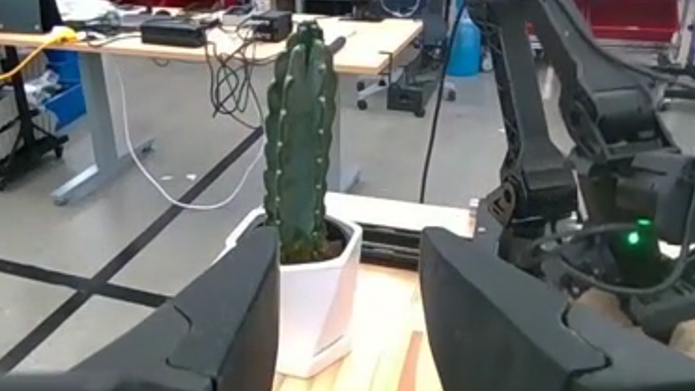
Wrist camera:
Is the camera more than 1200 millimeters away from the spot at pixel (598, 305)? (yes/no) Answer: No
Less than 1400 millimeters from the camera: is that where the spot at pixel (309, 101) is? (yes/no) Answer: Yes
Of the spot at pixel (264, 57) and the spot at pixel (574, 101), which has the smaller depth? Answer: spot at pixel (574, 101)
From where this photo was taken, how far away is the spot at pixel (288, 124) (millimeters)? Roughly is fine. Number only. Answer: 552
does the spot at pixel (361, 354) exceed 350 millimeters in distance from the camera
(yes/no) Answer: Yes
